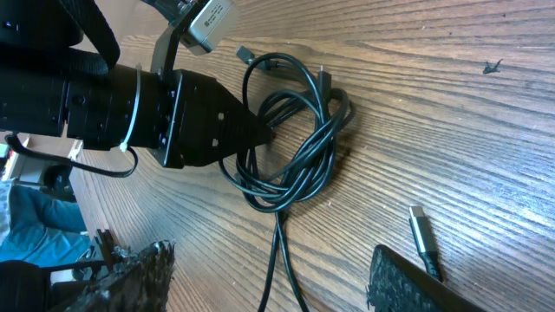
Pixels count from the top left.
Query: Can you see whether the point at (462,89) or the point at (31,46) is farther from the camera?
Result: point at (462,89)
Query: need distance the point at (232,207) to the point at (31,46)
Measure in cm. Leave out the unit.
Result: 20.3
Query: What's the spatial distance between the point at (46,225) and the point at (462,89) (cm)? Leave out the unit.
Result: 137.7
Query: ok so the point at (42,228) and the point at (232,207), which one is further away from the camera in this shot
Result: point at (42,228)
Query: Camera distance of the point at (46,225) (cm)? Leave out the unit.
Result: 107.2
Query: If I'm looking through this camera, how far away is the point at (525,74) (cm)? Leave out the unit.
Result: 15.6
Query: How far off is the point at (63,110) from whoever took this picture (cm)? Leave out the unit.
Result: 16.5
